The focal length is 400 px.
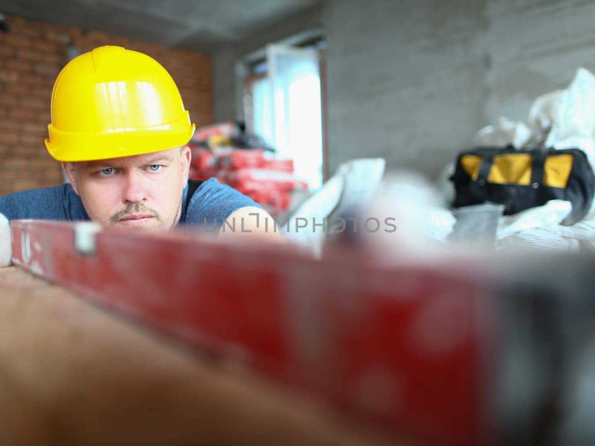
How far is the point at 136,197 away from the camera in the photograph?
990 mm

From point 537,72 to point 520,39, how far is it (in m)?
0.32

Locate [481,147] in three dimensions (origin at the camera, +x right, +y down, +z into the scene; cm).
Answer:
(126, -52, 273)

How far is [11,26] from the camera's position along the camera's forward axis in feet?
16.4

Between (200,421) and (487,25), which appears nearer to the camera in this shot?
(200,421)

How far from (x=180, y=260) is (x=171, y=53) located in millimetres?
6866

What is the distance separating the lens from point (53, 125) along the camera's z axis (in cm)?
105

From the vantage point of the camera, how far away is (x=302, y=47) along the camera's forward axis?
562 centimetres

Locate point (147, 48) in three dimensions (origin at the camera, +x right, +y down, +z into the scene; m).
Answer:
(-2.28, -2.67, 6.09)

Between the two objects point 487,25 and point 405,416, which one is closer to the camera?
point 405,416

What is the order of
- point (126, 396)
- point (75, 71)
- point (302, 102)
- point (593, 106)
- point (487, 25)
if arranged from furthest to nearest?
point (302, 102), point (487, 25), point (593, 106), point (75, 71), point (126, 396)

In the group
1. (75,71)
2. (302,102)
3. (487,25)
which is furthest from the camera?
(302,102)

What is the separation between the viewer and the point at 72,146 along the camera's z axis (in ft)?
3.24

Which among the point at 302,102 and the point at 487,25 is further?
the point at 302,102

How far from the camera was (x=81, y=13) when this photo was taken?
503cm

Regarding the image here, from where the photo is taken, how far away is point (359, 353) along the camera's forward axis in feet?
0.71

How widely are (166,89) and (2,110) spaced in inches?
205

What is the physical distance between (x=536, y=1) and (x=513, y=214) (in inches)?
78.9

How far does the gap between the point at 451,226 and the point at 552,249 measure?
0.58 metres

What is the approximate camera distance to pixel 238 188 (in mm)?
3574

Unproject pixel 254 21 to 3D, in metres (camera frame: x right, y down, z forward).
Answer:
(-0.59, -2.75, 5.44)

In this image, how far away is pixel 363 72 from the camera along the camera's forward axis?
454 centimetres

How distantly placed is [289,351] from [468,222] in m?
2.07
